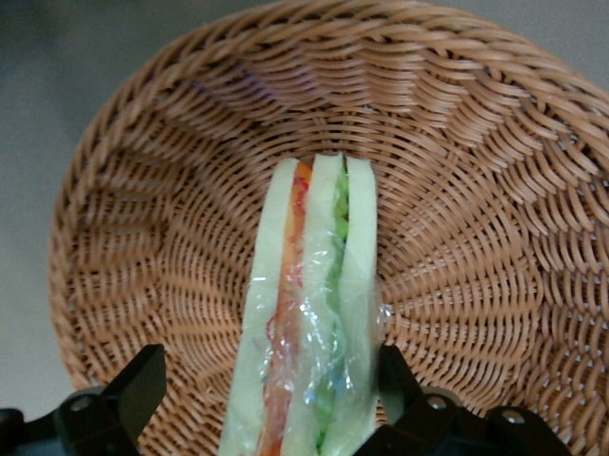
The horizontal offset in the image from the tool tip to the sandwich at 315,314 is 15 mm right.
In tool coordinates, the vertical delta from the gripper's pointing axis to the basket at 475,237 is 43 mm up.
Moving straight along its axis, the tool tip reaches the level of the basket at 475,237 after 41 mm.
